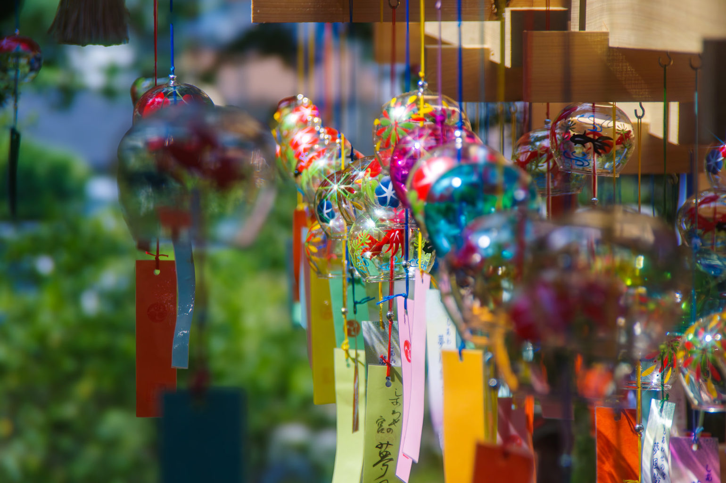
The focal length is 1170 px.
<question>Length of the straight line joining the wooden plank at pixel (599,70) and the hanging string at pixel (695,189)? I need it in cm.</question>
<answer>Approx. 14.0 cm</answer>
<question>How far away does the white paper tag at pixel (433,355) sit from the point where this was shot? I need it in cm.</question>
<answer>Approx. 113.2 cm</answer>
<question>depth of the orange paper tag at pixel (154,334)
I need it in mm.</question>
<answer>Approx. 1057 mm</answer>
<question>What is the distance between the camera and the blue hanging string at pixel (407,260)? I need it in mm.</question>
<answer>Approx. 1015 mm</answer>
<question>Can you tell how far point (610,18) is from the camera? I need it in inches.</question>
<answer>Approx. 44.8 in</answer>
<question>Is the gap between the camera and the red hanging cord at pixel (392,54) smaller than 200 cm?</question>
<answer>Yes</answer>
